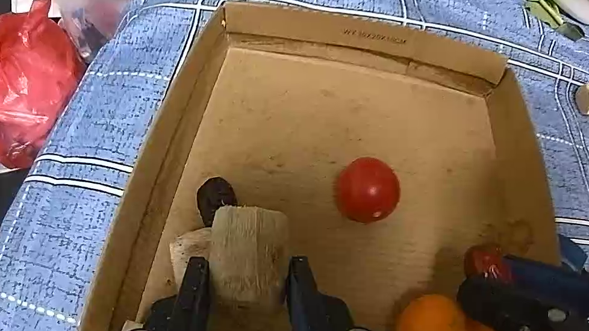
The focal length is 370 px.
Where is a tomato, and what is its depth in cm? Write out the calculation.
Location: (368, 187)
Opposite edges: (343, 215), (390, 167)
Apparent size = √((390 − 343)² + (215 − 167)²) = 67 px
Real size ≈ 3.2 cm
Distance from the camera = focal length × real size ÷ apparent size = 370 × 3.2 ÷ 67 = 17.7 cm
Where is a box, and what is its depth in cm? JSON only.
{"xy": [278, 95], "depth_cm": 22.6}
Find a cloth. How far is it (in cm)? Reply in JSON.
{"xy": [20, 318], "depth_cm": 14.9}
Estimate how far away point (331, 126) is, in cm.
21.3
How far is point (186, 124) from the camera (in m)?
0.200
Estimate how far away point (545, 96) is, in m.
0.235
